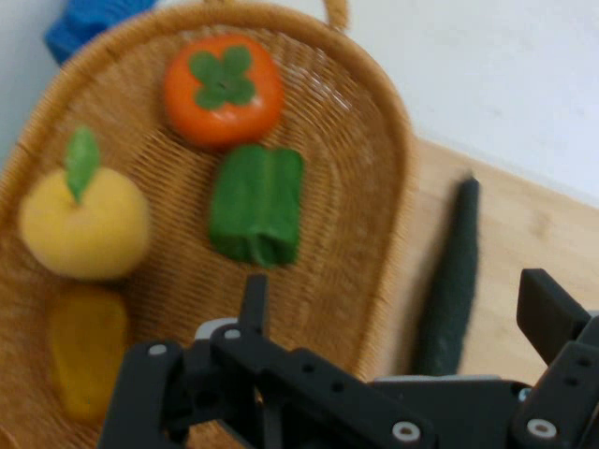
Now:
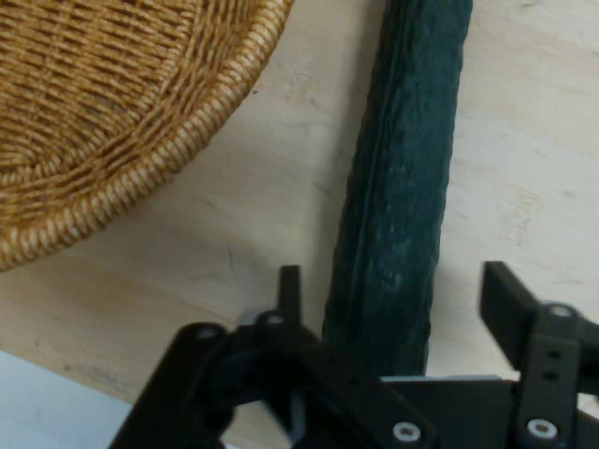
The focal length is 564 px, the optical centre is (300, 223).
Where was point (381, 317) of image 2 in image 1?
out of view
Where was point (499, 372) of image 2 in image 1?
out of view
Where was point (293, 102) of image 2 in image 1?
hidden
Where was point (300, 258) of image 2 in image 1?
out of view
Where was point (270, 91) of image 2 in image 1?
hidden
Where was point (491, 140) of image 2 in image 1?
hidden
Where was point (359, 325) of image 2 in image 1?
out of view
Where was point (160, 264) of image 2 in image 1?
out of view
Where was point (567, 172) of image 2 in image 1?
out of view
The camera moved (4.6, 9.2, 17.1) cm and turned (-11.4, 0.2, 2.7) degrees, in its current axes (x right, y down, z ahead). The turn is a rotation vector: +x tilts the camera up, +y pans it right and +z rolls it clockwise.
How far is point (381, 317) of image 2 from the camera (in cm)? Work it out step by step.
In image 1: out of view, so can't triangulate
Depth by eye ≈ 18.8 cm
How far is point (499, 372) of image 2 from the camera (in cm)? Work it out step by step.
In image 1: out of view, so can't triangulate
Depth by eye ≈ 23.2 cm
